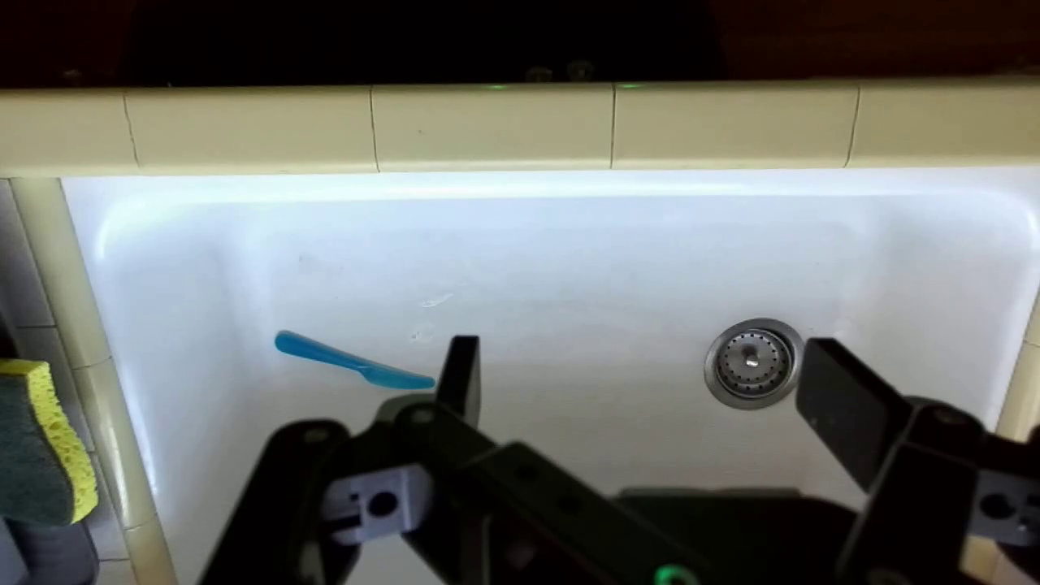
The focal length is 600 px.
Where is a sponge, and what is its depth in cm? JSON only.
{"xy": [49, 482], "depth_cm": 39.3}
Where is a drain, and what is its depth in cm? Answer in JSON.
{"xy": [752, 362], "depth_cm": 68.2}
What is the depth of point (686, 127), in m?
0.393
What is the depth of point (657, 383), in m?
0.679
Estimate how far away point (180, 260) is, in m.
0.525
